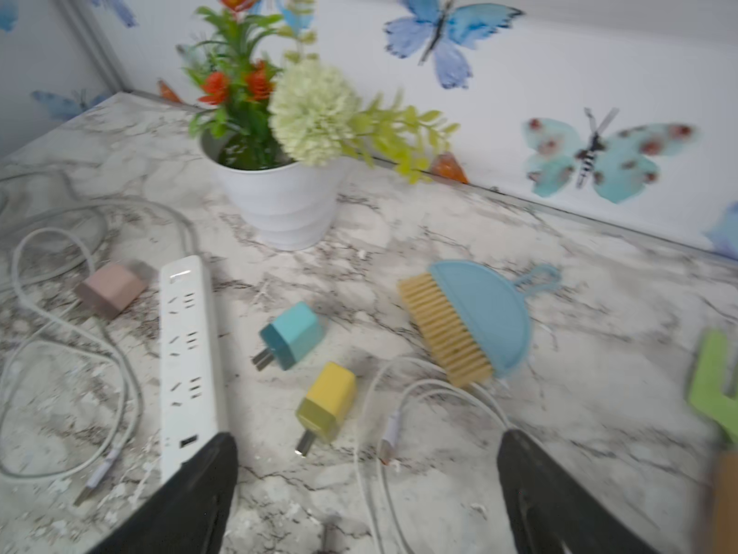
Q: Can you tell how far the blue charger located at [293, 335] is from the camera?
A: 25.1cm
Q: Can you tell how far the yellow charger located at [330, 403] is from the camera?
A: 22.1cm
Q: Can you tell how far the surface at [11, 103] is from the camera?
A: 49.9cm
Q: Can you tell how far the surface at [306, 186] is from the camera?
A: 27.0cm
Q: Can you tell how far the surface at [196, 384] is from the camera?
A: 24.4cm
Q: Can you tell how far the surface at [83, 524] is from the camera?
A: 21.5cm
